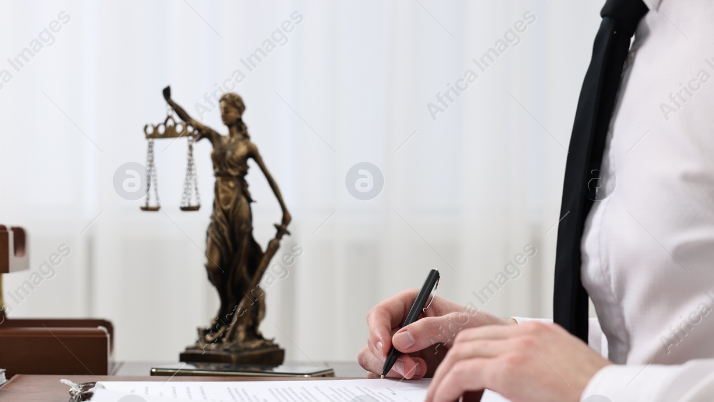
the black ballpoint pen at (413, 315) real width (metres)	0.011
the black ballpoint pen at (413, 315) depth from viewpoint (metres)	1.009
